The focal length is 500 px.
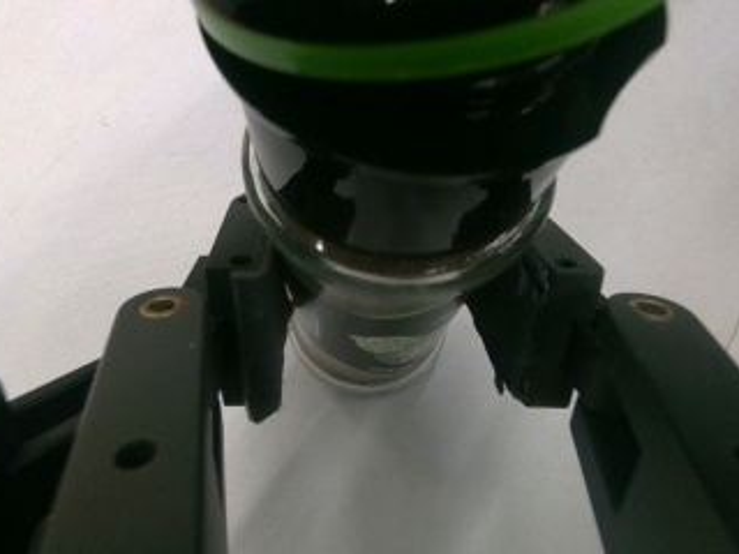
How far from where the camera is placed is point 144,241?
0.479ft

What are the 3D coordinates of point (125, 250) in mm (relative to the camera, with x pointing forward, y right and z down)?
(145, -72, -8)

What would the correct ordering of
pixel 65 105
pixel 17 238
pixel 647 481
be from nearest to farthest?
pixel 647 481 → pixel 17 238 → pixel 65 105

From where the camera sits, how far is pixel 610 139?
0.169 meters

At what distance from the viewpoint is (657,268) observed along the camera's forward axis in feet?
0.494

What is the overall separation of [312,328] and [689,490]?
62 millimetres

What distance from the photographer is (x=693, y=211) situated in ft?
0.523

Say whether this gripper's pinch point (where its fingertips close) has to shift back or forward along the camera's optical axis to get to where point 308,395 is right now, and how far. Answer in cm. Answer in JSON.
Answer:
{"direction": "forward", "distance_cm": 2.3}

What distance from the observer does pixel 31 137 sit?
15.9 centimetres

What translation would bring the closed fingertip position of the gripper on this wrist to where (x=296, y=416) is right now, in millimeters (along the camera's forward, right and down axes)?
(20, -19, 41)

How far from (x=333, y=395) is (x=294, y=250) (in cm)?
7.5

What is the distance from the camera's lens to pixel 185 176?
156mm

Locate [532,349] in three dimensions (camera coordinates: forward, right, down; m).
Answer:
(0.074, 0.024, 0.011)

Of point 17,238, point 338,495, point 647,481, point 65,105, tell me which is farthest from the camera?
point 65,105

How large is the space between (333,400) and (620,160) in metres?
0.120

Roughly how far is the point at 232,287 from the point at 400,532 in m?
0.082

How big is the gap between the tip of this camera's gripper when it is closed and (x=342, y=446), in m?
0.051

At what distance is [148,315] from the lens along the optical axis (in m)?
0.063

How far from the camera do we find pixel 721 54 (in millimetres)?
187

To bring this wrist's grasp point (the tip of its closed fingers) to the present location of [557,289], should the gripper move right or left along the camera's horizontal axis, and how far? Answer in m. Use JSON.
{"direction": "right", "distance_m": 0.026}

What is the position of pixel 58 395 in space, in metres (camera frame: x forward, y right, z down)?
(0.061, -0.039, 0.015)

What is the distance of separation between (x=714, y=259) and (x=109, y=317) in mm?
177

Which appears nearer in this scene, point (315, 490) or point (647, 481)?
point (647, 481)

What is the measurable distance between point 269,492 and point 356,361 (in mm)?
48

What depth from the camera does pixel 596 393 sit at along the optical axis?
66mm

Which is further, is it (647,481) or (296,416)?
(296,416)

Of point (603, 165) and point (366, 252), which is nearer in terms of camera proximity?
point (366, 252)
